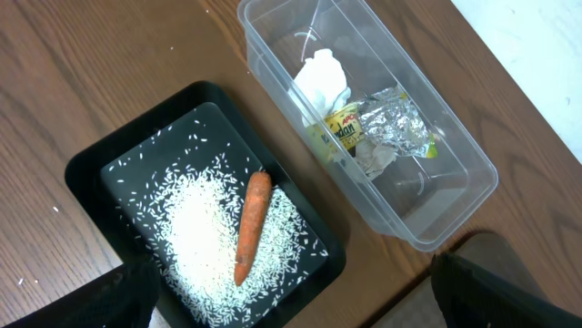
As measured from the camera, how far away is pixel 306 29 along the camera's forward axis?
0.41 m

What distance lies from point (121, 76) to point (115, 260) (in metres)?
0.22

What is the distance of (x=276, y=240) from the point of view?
35.6 centimetres

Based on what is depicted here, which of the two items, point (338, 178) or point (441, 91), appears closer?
point (338, 178)

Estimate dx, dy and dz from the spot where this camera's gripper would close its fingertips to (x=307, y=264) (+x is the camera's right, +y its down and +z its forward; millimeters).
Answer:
(19, 88, 264)

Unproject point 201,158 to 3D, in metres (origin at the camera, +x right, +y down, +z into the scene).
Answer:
(-0.111, -0.007, 0.359)

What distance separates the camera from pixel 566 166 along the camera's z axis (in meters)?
0.46

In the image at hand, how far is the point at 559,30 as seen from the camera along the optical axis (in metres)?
0.39

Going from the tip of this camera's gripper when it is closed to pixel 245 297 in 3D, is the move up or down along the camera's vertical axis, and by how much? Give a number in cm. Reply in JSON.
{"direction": "down", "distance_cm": 11.9}

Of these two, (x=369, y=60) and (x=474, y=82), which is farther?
(x=474, y=82)

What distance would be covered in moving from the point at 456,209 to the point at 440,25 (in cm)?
31.0

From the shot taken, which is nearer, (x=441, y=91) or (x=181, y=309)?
(x=181, y=309)

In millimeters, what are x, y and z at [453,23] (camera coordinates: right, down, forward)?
(257, -226, 469)

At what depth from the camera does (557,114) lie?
448 mm

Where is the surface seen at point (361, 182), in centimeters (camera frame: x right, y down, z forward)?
(6.9, 1.8, 30.1)

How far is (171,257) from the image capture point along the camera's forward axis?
0.33 meters

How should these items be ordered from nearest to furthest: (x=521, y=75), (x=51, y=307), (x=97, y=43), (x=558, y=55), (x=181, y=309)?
(x=51, y=307), (x=181, y=309), (x=97, y=43), (x=558, y=55), (x=521, y=75)

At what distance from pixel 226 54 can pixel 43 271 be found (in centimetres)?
32.5

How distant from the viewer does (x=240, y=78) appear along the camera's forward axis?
389mm

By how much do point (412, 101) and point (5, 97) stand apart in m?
0.47

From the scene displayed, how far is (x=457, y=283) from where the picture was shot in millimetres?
78

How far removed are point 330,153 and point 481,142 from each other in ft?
0.88

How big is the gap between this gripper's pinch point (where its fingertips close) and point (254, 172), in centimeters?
25.7

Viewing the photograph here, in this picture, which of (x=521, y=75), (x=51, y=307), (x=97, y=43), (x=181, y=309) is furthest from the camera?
(x=521, y=75)

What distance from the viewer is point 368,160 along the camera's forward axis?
1.214 ft

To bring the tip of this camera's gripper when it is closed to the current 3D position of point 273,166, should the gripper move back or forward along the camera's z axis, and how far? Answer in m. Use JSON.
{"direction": "forward", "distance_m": 0.255}

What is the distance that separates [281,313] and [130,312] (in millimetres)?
280
